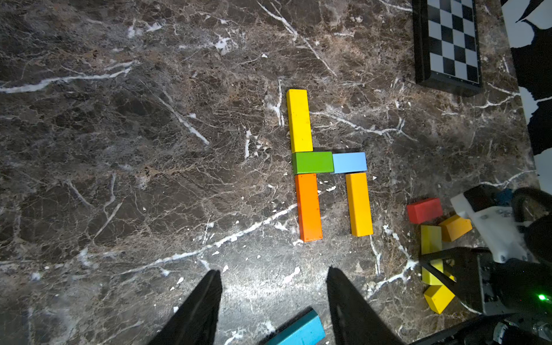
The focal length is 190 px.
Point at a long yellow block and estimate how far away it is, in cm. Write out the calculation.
Position in the image: (297, 101)
Endpoints: (296, 89), (302, 151)
Size in the image = √((302 - 296)² + (151 - 89)²) = 62 px
True size ≈ 9.0 cm
Distance from the camera = focal length · true size / size in the image = 190 · 9.0 / 62 = 27.6 cm
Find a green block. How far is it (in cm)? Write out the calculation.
Position in the image: (309, 162)
Endpoints: (292, 163), (333, 161)
Size in the image = √((333 - 292)² + (163 - 161)²) = 41 px
True size ≈ 6.4 cm
Distance from the camera = focal length · true size / size in the image = 190 · 6.4 / 41 = 29.7 cm
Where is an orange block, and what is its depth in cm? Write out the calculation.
Position in the image: (305, 180)
Endpoints: (297, 208), (319, 206)
Size in the image = √((319 - 297)² + (208 - 206)²) = 22 px
True size ≈ 3.2 cm
Distance from the camera = focal length · true size / size in the image = 190 · 3.2 / 22 = 27.6 cm
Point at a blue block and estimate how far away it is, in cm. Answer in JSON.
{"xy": [348, 163], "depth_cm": 30.2}
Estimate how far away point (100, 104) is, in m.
0.237
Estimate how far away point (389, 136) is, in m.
0.348
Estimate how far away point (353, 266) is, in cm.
30.1
